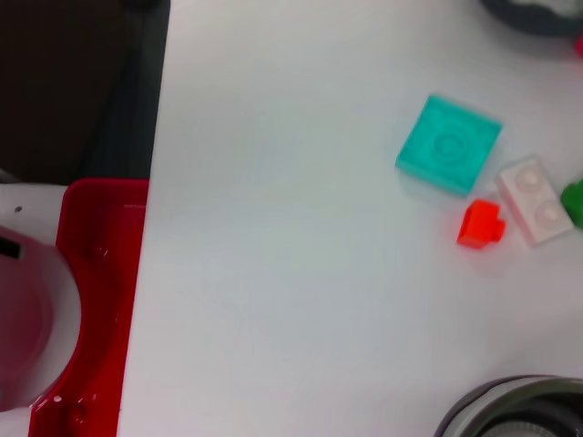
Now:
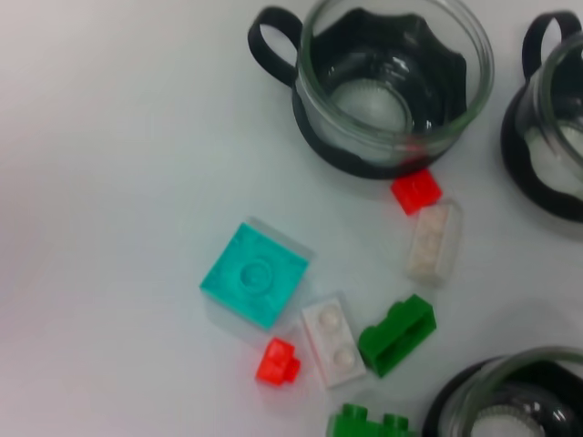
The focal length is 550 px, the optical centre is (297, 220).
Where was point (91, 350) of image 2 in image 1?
[303, 226]
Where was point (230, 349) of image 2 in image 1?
[429, 217]
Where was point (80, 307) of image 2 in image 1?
[287, 190]
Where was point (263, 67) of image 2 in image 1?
out of view
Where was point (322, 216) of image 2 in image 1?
[505, 83]
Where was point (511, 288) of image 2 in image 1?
out of view
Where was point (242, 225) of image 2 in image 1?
[430, 98]
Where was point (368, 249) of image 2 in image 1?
[559, 111]
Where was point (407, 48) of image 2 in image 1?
out of view
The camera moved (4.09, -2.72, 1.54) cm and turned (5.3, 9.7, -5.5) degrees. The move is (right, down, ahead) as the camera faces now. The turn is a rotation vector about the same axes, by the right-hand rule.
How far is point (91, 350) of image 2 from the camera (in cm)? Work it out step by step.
Same point in image 1: (303, 226)
Lens distortion: small
With the camera's turn undone = (303, 226) rotated by (-5.3, -9.7, 5.5) degrees = (206, 274)
Disparity in x = 206 - 91 = 115 px
Pixels from centre = 206 - 297 = -91 px
Depth = (focal length * move right - pixels from centre * move ahead) / disparity = (550 * 4.09 - (-91) * 1.54) / 115 = (2249.5 - (-140.14)) / 115 = 2389.64 / 115 = 20.8 cm
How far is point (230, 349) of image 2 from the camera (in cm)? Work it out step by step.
Same point in image 1: (429, 217)
Lens distortion: small
With the camera's turn undone = (429, 217) rotated by (-5.3, -9.7, 5.5) degrees = (331, 275)
Disparity in x = 331 - 230 = 101 px
Pixels from centre = 331 - 297 = 34 px
Depth = (focal length * move right - pixels from centre * move ahead) / disparity = (550 * 4.09 - 34 * 1.54) / 101 = (2249.5 - 52.36) / 101 = 2197.14 / 101 = 21.8 cm
